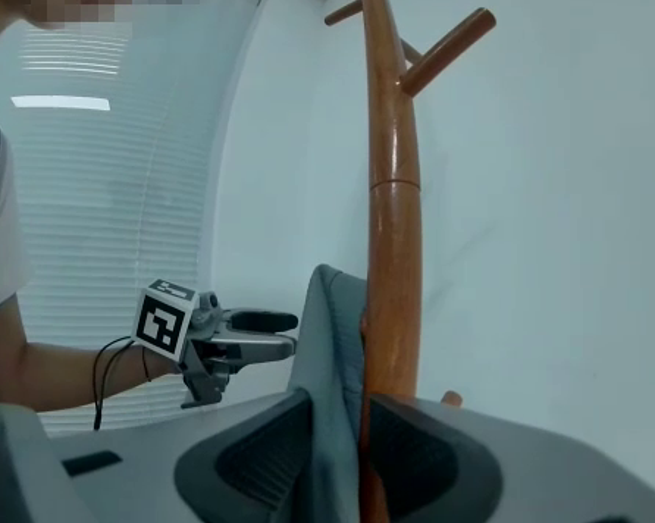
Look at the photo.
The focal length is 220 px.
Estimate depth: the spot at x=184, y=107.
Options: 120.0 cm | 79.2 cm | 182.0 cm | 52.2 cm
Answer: 52.2 cm
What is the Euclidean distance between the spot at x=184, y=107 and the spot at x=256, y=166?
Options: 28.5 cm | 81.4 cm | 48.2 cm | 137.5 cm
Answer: 28.5 cm
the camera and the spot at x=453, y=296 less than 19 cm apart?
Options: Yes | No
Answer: No
